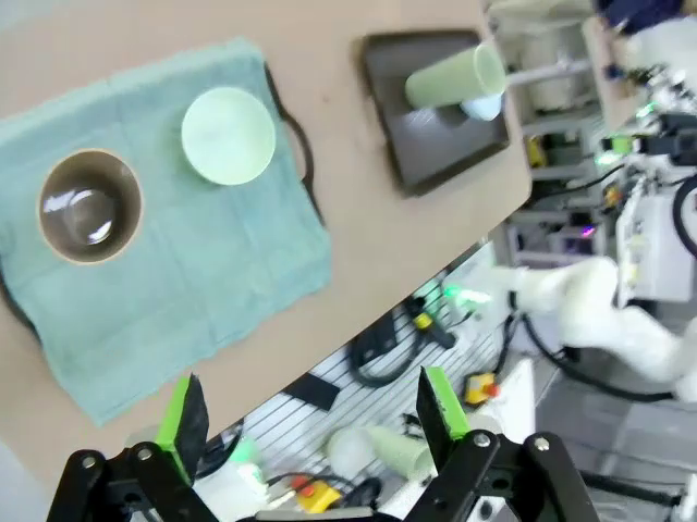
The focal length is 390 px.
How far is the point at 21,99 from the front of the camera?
310 millimetres

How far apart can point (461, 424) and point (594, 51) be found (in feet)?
7.085

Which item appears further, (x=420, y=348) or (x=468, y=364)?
(x=468, y=364)

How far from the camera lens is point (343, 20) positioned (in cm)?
56.1

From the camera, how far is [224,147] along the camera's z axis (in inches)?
16.42

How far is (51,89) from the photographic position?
0.332 m

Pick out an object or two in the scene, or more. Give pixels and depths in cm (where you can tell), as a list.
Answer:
- sage green cup (452, 78): 55.6 cm
- teal mat (207, 273): 46.5 cm
- mint green bowl (228, 135): 41.9 cm
- tan cup (89, 207): 37.6 cm
- pale blue bowl (481, 108)

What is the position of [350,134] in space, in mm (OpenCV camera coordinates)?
(15, -210, 589)

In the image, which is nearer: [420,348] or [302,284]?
[302,284]

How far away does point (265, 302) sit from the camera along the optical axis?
51.5 cm

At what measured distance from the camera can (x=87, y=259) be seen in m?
0.262

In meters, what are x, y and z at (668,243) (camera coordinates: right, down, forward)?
(1.934, -0.155, 1.758)

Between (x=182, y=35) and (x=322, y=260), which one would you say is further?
(x=322, y=260)

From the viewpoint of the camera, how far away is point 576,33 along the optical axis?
9.500ft

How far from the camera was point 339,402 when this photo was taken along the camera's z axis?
0.808m

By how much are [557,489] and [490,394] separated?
1.084 m

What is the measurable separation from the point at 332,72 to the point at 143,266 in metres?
0.396

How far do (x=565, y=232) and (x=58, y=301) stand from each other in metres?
3.352
